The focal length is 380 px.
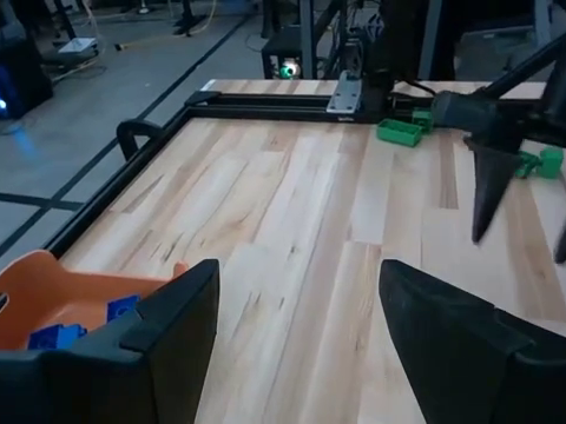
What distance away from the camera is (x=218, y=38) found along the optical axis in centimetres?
430.4

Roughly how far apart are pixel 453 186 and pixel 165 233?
1.320ft

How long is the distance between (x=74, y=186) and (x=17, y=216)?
345mm

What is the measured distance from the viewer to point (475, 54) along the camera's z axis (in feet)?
7.340

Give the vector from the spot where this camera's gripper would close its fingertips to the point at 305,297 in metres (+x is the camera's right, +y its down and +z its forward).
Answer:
(0.020, 0.073, 0.306)

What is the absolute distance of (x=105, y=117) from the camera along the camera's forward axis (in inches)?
116.91

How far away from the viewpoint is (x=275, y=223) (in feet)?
1.682

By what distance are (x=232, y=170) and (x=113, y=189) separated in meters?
0.192

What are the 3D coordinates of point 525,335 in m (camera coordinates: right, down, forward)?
(0.042, 0.021, 0.067)

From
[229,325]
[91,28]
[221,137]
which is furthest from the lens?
[91,28]

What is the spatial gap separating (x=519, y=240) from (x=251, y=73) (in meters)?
3.205

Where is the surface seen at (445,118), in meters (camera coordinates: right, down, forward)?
(0.100, -0.058, 0.242)

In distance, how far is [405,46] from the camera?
1.959 feet

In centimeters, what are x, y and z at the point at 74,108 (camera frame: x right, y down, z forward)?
(-177.9, -88.1, 315.7)

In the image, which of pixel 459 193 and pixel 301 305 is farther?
pixel 459 193

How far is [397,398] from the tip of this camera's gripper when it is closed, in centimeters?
27.4

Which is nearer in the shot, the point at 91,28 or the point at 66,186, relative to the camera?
the point at 66,186

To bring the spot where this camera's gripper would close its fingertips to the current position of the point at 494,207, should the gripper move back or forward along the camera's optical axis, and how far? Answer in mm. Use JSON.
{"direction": "forward", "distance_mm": 161}

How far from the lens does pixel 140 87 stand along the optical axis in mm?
3369

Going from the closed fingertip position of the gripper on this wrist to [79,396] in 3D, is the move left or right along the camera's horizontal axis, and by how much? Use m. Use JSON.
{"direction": "left", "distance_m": 0.027}

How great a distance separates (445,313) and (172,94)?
133.83 inches

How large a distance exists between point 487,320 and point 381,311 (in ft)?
1.106

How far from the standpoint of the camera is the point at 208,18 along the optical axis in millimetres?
4964

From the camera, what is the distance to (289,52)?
7.549 ft

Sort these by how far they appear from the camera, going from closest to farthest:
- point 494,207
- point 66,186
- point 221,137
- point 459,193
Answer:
point 494,207, point 459,193, point 221,137, point 66,186

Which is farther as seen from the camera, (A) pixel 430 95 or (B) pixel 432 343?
(A) pixel 430 95

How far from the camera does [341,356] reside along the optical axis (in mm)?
360
